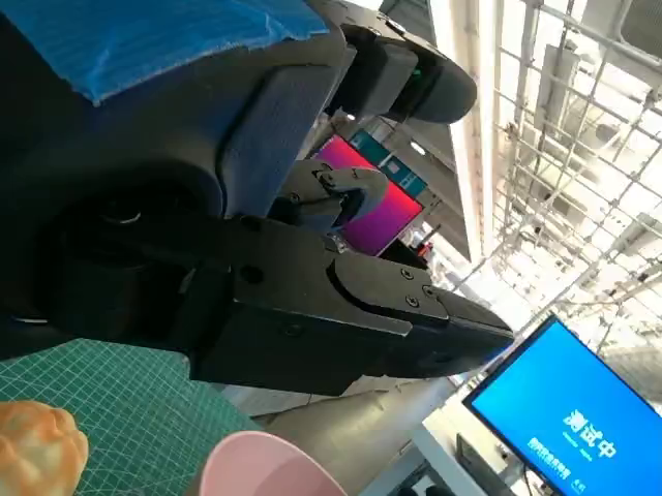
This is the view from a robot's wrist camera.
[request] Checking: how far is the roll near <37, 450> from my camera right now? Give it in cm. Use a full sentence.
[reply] The roll near <37, 450> sits 21.9 centimeters from the camera.
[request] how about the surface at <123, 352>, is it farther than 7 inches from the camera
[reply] Yes
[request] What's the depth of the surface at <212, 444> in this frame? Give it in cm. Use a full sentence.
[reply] The surface at <212, 444> has a depth from the camera of 41.0 centimeters.
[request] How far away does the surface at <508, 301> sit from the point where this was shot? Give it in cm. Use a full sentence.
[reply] The surface at <508, 301> has a depth from the camera of 436.6 centimeters.
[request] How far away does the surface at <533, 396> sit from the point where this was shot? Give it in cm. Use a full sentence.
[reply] Relative to the camera, the surface at <533, 396> sits at a depth of 102.0 centimeters.
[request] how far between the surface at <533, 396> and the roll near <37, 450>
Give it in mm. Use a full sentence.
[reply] From the surface at <533, 396> to the roll near <37, 450> it is 1079 millimeters.
